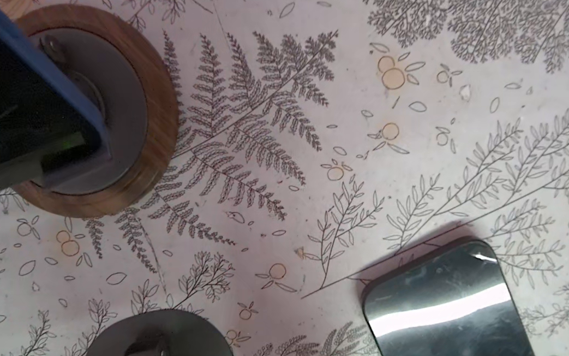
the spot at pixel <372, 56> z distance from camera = 18 centimetres
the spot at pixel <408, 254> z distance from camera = 19 centimetres
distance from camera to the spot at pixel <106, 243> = 19 centimetres
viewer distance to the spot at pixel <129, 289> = 20 centimetres
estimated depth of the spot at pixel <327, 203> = 19 centimetres
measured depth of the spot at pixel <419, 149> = 18 centimetres
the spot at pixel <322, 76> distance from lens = 18 centimetres
